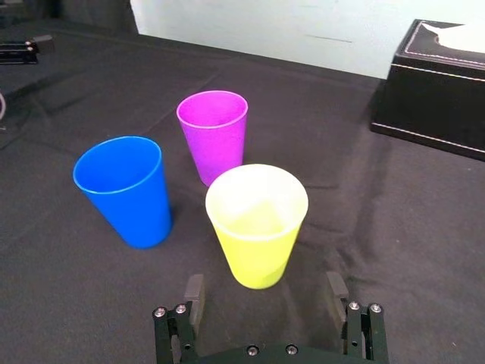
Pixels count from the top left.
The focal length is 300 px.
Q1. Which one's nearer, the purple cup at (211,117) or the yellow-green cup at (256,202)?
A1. The yellow-green cup sits closer.

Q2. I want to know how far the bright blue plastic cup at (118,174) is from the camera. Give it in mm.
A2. Around 257 mm.

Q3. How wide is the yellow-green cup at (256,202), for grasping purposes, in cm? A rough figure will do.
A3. Approximately 6 cm.

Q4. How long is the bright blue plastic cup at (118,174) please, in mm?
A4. 91 mm end to end.

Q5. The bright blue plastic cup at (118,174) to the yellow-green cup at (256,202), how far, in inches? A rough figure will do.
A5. ~5 in

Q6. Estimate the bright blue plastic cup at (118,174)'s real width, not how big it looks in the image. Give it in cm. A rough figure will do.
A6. About 6 cm, judging by the image.

